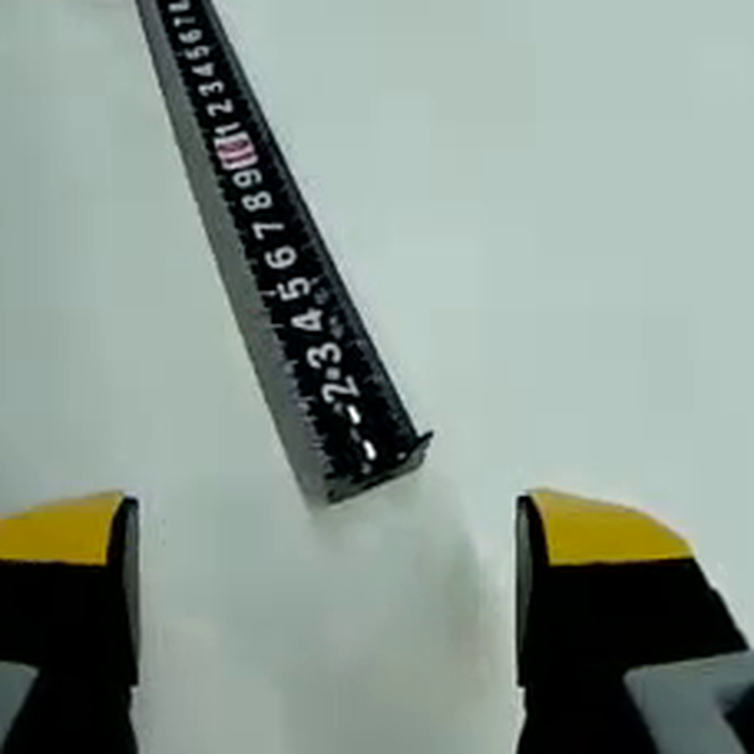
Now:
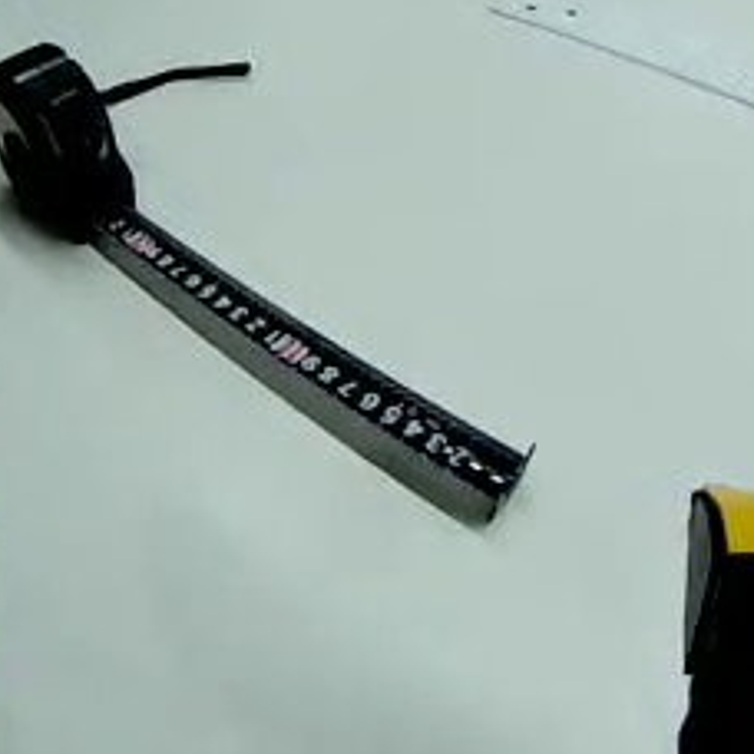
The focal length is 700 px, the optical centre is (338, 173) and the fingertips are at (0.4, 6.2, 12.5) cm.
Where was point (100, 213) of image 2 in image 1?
out of view
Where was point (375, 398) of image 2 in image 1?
[290, 256]
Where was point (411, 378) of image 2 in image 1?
[352, 258]
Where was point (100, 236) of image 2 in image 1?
out of view
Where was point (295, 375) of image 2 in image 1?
[217, 185]
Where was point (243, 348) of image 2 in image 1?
[187, 129]
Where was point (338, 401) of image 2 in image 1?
[242, 240]
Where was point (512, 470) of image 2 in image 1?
[395, 452]
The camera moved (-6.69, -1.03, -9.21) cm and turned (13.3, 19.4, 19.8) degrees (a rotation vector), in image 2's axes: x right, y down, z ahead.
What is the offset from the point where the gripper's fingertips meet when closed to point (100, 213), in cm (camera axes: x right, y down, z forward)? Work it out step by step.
In image 1: out of view, so can't triangulate
Depth by eye ≈ 33.0 cm
Right of the camera ≈ -11.7 cm
Down from the camera ≈ 2.0 cm
From the fingertips = (right, down, depth) - fingertips = (-11.7, 2.0, 33.0) - (0.4, 6.2, 12.5) = (-12.1, -4.2, 20.5) cm
Would the fingertips close on that exact spot? no
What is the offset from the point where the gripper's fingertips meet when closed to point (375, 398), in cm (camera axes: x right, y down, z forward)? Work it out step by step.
In image 1: (290, 256)
Lens distortion: small
Corrected for the turn = (290, 256) rotated by (-13.3, -19.4, -19.8) degrees = (97, 499)
Shift in x = 97 - 375 = -278 px
Pixels from centre = 97 - 338 = -241 px
Depth = (focal length * move right - pixels from centre * move ahead) / shift = (700 * (-6.69) - (-241) * (-9.21)) / (-278) = (-4683 - 2219.61) / (-278) = -6902.61 / (-278) = 24.8 cm
Right of the camera ≈ 1.4 cm
Down from the camera ≈ 8.3 cm
From the fingertips = (right, down, depth) - fingertips = (1.4, 8.3, 24.8) - (0.4, 6.2, 12.5) = (1.0, 2.1, 12.3) cm
Would the fingertips close on that exact spot? no
